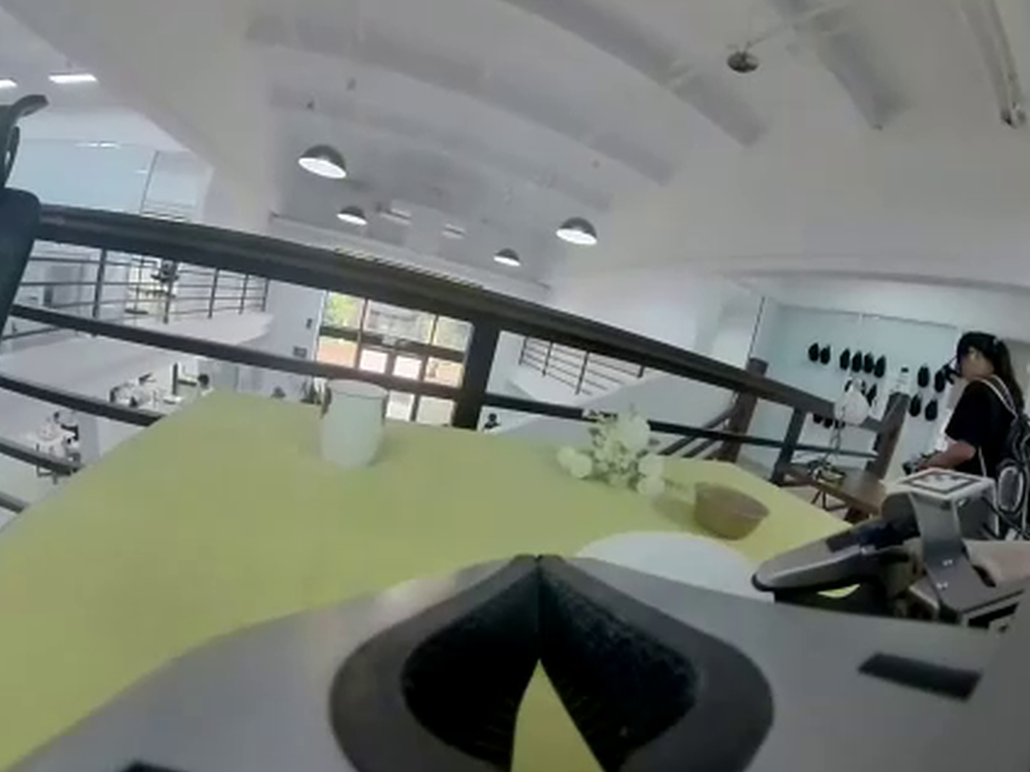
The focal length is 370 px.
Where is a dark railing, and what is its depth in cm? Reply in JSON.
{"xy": [412, 291], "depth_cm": 68.6}
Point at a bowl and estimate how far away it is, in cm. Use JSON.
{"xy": [726, 512], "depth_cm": 45.2}
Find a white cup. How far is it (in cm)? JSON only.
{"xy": [359, 407], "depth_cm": 38.1}
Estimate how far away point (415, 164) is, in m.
4.851
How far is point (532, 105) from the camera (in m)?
3.585
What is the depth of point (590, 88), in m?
3.150
